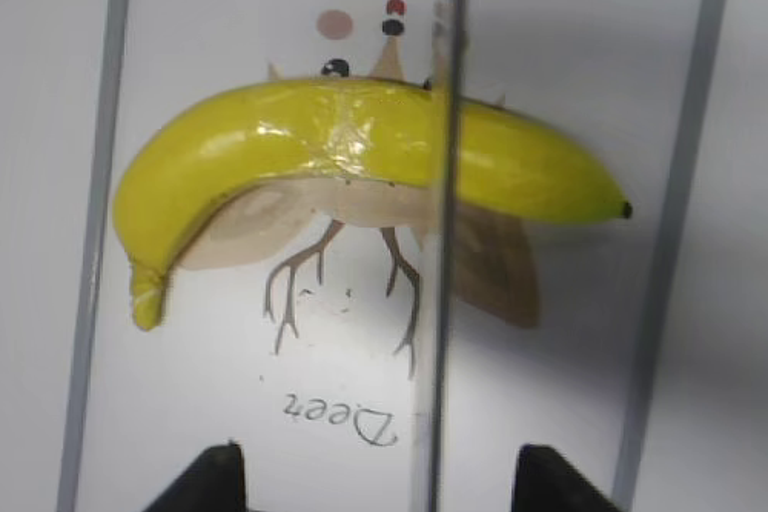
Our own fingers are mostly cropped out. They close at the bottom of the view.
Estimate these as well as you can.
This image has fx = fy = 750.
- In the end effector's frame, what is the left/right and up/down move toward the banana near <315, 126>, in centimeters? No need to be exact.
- Shift 2 cm left and 4 cm up.
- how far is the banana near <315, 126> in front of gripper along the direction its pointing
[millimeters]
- 162 mm.
